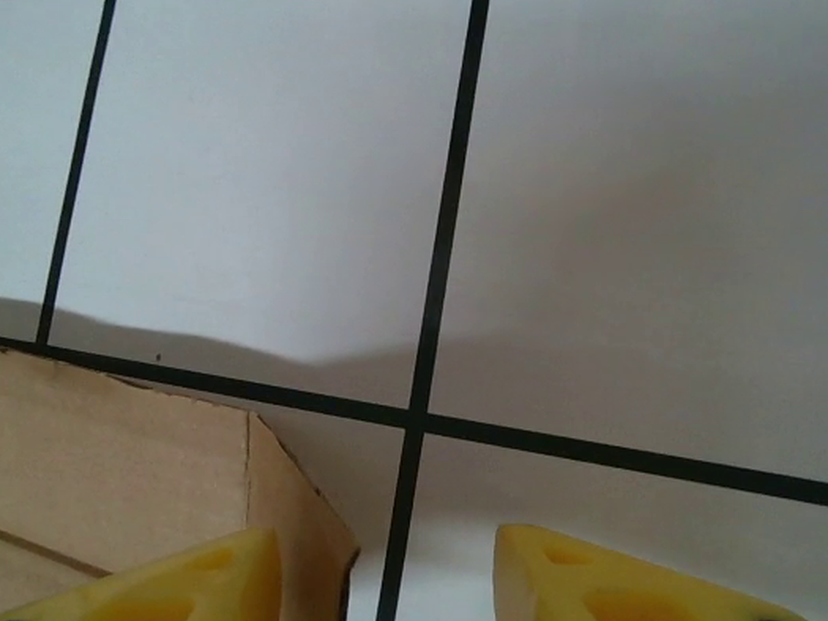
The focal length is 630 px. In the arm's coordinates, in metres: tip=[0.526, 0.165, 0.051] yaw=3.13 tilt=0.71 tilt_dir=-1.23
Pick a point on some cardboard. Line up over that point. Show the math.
Cardboard: at (29, 476)
Spot straight below the gripper: (432, 532)
Offset right in the image ≈ -0.101 m
Offset up in the image ≈ 0.012 m
Image right, in the arm's axes = (cos(yaw), sin(yaw)) = (cos(3.13), sin(3.13)) = (-1.000, 0.012)
Image up, in the arm's axes = (-sin(yaw), cos(yaw)) = (-0.012, -1.000)
Move = offset right × image right + offset up × image up = -0.101 × (-1.000, 0.012) + 0.012 × (-0.012, -1.000) = (0.101, -0.013) m
New position = tip + move = (0.526, 0.165) + (0.101, -0.013) = (0.627, 0.152) m
Distance to move = √(0.101² + (-0.013)²) = 0.102 m
Lined up already (within 0.02 m)? 0.102 ≥ 0.02, so no
